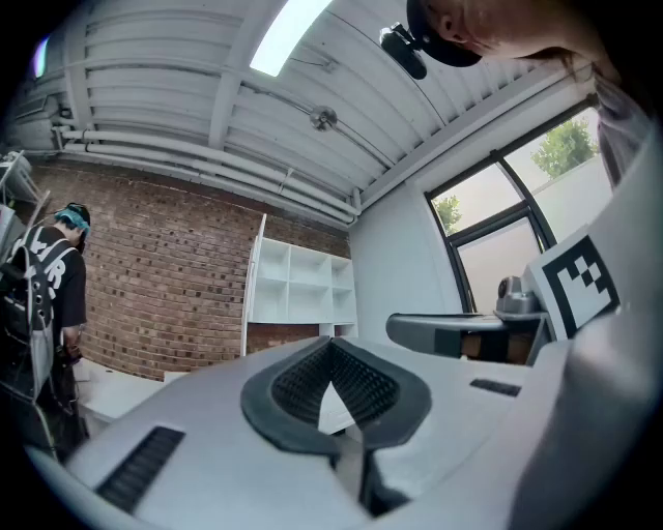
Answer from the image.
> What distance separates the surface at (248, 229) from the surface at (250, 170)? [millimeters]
roughly 571 millimeters
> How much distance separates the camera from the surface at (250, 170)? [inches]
roughly 47.7 inches
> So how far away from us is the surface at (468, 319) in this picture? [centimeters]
roughly 7.7 centimeters
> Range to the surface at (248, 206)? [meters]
roughly 1.533 meters
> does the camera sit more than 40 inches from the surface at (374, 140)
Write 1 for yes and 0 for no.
1
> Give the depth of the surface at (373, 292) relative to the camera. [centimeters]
roughly 180.2 centimeters
